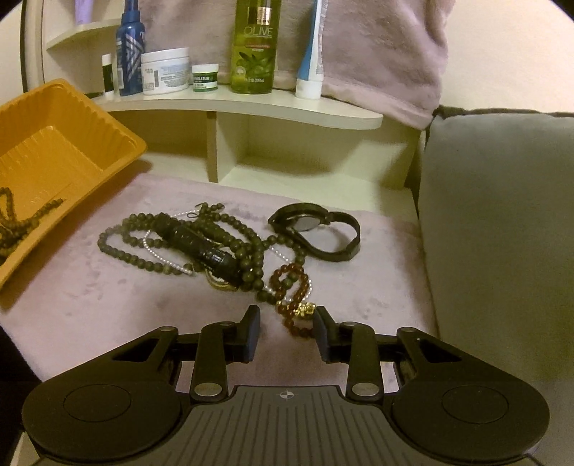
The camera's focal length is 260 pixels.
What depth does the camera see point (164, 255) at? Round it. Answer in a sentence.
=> From where the picture was taken, point (164, 255) is about 21 cm away.
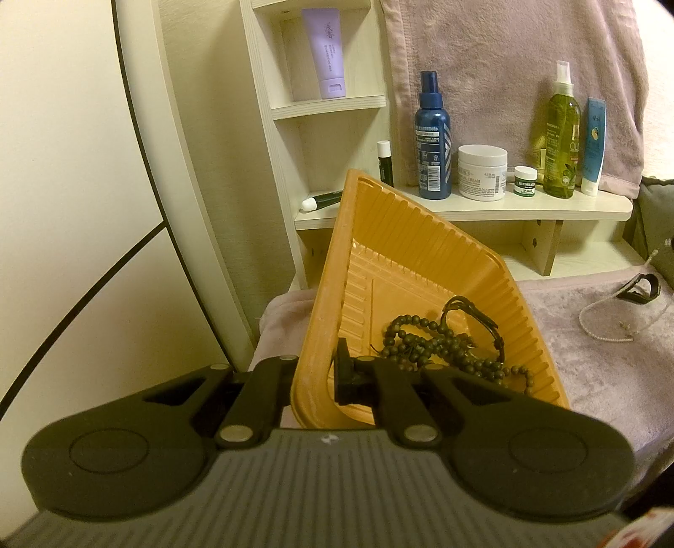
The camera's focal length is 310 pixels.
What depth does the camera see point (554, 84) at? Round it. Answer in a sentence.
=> From where the picture was taken, point (554, 84) is about 27 cm away.
